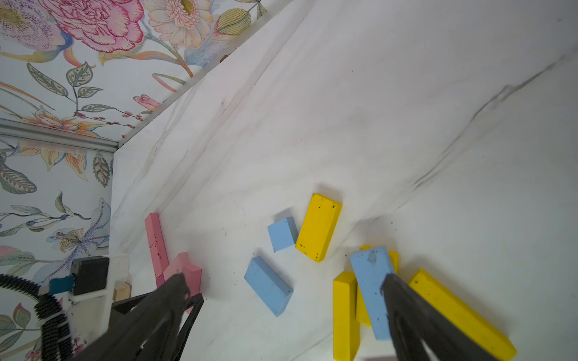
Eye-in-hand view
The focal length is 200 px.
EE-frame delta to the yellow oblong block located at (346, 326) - 5 centimetres right; 10 centimetres down; 4 centimetres forward
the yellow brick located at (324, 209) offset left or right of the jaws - 4 centimetres right
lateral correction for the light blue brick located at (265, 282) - Left
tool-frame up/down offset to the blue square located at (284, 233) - 7 centimetres down
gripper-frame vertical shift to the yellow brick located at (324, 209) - 4 centimetres down
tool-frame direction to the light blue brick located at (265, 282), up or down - Down
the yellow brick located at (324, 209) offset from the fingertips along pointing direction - 11 centimetres
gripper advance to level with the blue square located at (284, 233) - 12 centimetres
